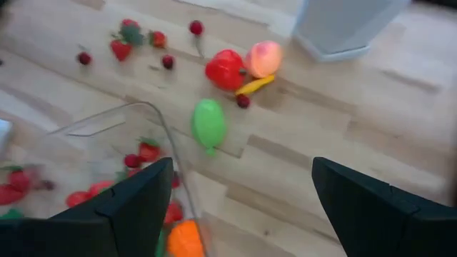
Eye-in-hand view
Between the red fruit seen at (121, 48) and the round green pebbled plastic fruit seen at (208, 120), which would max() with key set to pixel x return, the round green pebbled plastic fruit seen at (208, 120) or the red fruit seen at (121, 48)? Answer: the round green pebbled plastic fruit
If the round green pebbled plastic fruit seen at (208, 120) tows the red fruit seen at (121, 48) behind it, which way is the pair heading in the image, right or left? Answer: right
